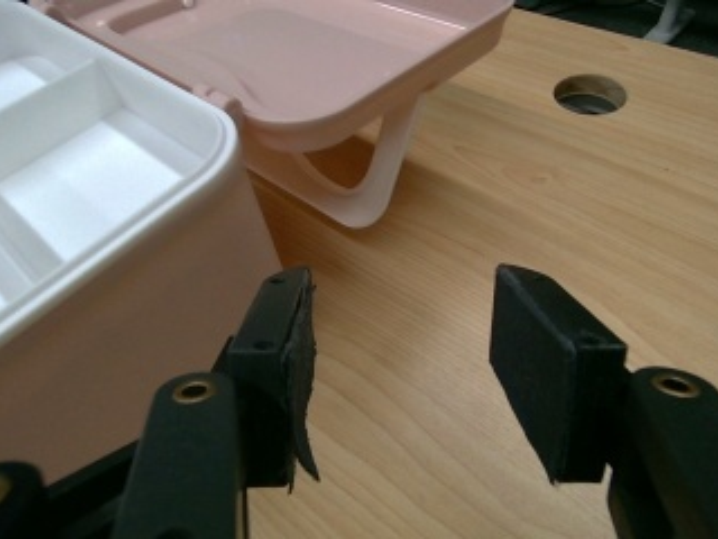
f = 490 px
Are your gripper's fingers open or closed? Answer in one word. Open
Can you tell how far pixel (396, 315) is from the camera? Roughly 26.3 centimetres.
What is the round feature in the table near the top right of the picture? It is a round hole cut through the wooden tabletop.
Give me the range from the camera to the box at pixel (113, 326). Roughly 14.9 centimetres.
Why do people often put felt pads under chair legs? Felt pads help keep the chair legs from scratching the floor and make moving the chair quieter.
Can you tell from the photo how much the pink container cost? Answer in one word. No
